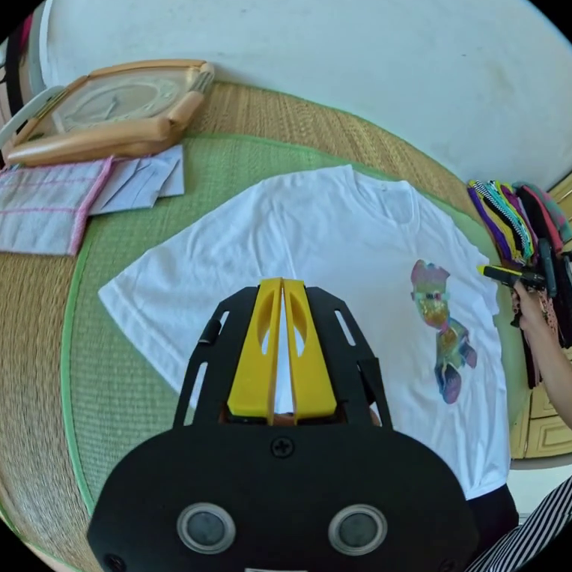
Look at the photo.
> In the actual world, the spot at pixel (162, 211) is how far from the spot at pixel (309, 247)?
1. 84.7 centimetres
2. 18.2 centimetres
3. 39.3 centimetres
2. 18.2 centimetres
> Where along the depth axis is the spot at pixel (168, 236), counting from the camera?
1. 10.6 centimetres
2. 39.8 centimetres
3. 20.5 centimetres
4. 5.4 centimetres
3. 20.5 centimetres
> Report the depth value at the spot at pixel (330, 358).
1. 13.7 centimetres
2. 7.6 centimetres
2. 7.6 centimetres
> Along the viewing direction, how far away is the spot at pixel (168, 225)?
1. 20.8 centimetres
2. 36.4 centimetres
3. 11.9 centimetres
1. 20.8 centimetres
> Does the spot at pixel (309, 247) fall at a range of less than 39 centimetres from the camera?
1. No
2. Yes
2. Yes
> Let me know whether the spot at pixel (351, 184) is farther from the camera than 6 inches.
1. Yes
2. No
1. Yes
